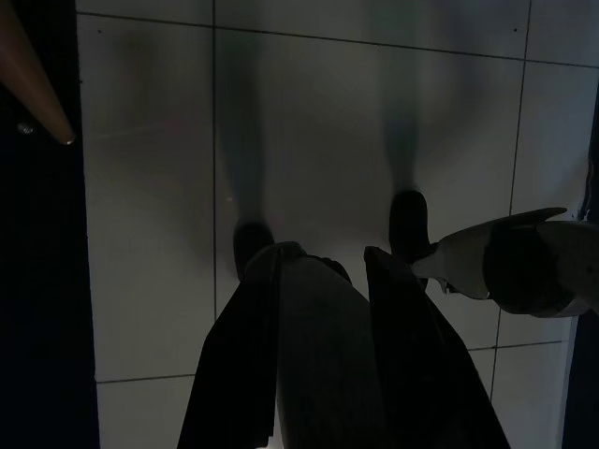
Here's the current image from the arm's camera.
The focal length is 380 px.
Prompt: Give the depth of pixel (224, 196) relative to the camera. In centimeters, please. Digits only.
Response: 58.8

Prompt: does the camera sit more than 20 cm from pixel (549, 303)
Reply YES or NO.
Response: YES

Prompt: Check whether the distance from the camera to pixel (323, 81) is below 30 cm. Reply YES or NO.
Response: NO

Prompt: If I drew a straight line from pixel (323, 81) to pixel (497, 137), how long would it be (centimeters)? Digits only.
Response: 33.6

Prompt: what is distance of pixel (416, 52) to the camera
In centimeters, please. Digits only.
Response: 62.5

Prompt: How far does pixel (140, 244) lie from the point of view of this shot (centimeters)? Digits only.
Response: 57.0

